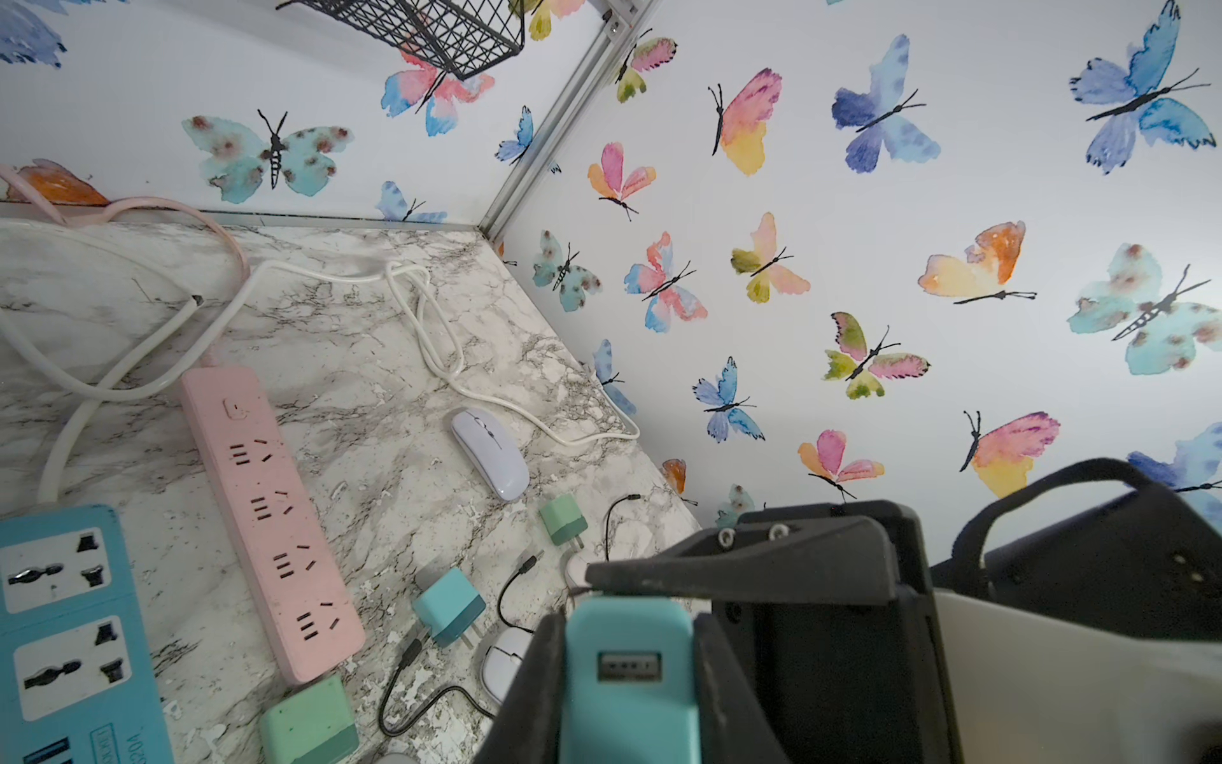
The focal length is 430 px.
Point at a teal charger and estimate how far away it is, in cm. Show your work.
Position in the image: (447, 606)
Opposite edges: (431, 586), (466, 628)
Apparent size = sqrt((466 - 431)**2 + (628 - 586)**2) = 55 px
True size ~ 4.5 cm
Distance from the camera = focal length * true size / apparent size = 430 * 4.5 / 55 = 35.2 cm
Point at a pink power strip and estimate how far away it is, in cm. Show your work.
Position in the image: (311, 622)
Opposite edges: (215, 367), (329, 669)
Apparent size = sqrt((329 - 215)**2 + (669 - 367)**2) = 323 px
True size ~ 23.0 cm
Distance from the camera = focal length * true size / apparent size = 430 * 23.0 / 323 = 30.6 cm
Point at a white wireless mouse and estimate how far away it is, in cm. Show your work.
Position in the image: (481, 433)
Opposite edges: (464, 409), (522, 492)
Apparent size = sqrt((522 - 464)**2 + (492 - 409)**2) = 101 px
True size ~ 11.2 cm
Distance from the camera = focal length * true size / apparent size = 430 * 11.2 / 101 = 47.7 cm
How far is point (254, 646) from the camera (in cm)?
28.4
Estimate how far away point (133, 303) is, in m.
0.34
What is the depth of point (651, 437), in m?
0.82
